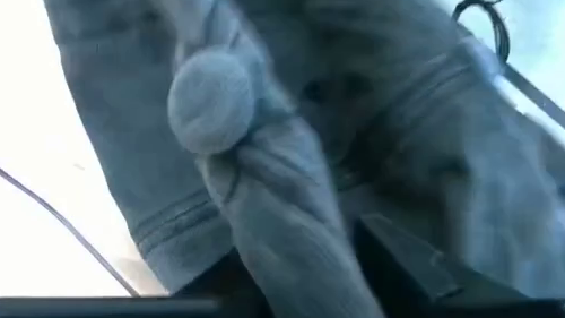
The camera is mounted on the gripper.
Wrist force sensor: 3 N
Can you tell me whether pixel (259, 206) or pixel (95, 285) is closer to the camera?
In the comparison between pixel (259, 206) and pixel (95, 285), the closer to the camera is pixel (259, 206).
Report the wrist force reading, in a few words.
3 N
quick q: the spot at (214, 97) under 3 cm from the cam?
No.
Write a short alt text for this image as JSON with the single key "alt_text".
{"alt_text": "Blurry close-up of grey-blue fabric with a stitched edge and a round knob-like shape in front of it"}
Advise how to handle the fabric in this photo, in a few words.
Grip it gently, avoiding snags.
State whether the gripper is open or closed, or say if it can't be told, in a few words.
Can't tell from this view.
